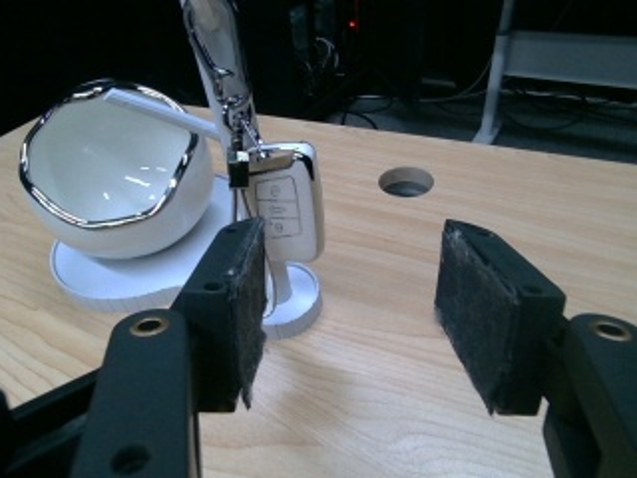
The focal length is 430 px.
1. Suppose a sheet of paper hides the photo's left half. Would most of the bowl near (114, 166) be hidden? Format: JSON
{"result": "yes"}
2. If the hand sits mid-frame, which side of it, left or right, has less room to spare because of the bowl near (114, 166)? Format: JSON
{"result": "left"}
